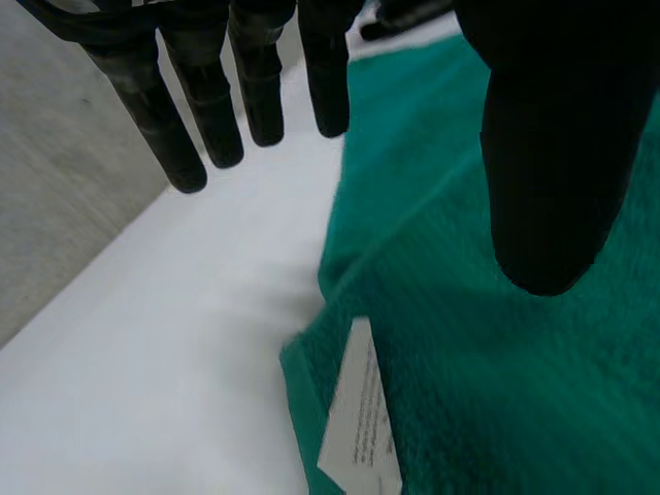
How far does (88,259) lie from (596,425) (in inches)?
23.28

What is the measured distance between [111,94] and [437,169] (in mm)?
521

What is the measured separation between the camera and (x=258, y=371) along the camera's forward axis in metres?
0.200

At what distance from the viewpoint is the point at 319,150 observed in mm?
370

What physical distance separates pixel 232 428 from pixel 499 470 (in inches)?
4.73

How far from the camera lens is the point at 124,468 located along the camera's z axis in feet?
0.663

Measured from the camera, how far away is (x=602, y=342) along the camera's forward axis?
11.5 centimetres

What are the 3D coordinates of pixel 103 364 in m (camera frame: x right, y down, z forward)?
(-0.168, 0.084, 0.298)

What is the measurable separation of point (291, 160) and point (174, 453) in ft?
0.907

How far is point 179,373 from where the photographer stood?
0.773ft

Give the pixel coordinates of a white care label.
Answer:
(361, 414)

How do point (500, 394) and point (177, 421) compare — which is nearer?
point (500, 394)

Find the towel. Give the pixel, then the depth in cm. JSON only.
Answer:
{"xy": [495, 392], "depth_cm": 11.8}

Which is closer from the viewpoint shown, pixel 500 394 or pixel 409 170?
pixel 500 394

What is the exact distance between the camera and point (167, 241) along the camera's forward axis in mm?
421

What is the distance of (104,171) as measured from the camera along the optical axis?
552 mm

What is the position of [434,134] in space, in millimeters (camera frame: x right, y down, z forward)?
(64, -72, 251)

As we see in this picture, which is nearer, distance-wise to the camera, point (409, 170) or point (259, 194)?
point (409, 170)

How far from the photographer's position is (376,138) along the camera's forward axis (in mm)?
301
